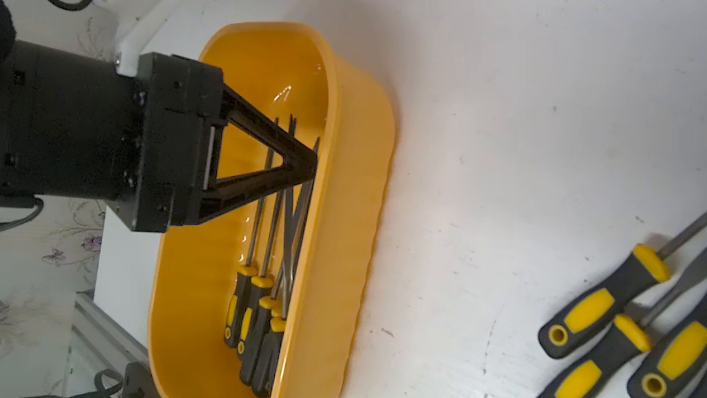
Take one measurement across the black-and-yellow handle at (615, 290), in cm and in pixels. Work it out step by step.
Real size ≈ 6.0 cm
Edge pixels: (542, 347), (659, 257)
Size in the image = √((659 - 542)² + (347 - 257)²) = 148 px
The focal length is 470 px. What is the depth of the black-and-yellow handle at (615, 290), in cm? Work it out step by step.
Distance = focal length × real size / size in the image = 470 × 6.0 / 148 = 19.1 cm
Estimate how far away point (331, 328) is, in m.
0.273
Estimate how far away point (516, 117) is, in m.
0.242
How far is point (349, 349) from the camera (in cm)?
29.5
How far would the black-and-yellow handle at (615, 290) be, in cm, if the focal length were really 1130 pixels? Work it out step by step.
Distance = focal length × real size / size in the image = 1130 × 6.0 / 148 = 45.8 cm
